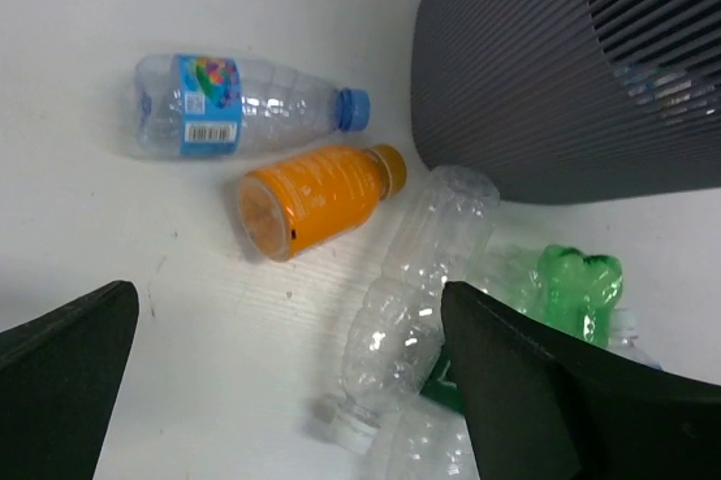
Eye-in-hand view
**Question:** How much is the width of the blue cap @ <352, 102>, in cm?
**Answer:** ~2.3 centimetres

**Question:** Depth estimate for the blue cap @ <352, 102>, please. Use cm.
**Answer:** ~35.4 centimetres

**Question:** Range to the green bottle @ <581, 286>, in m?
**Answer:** ~0.365 metres

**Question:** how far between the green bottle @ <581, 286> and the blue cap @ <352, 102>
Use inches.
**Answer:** ~8.3 inches

